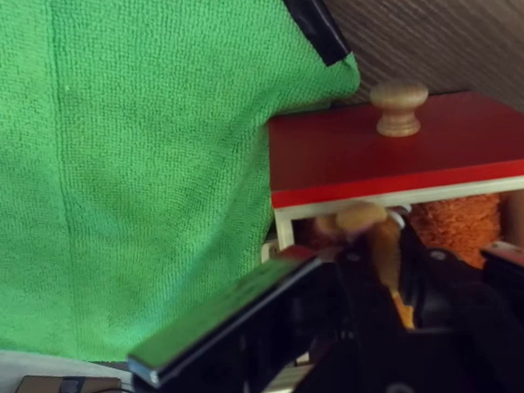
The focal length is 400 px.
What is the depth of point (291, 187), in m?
0.137
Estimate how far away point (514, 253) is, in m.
0.129
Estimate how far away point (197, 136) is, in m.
0.217
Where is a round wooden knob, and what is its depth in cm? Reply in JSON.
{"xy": [398, 96], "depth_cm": 15.6}
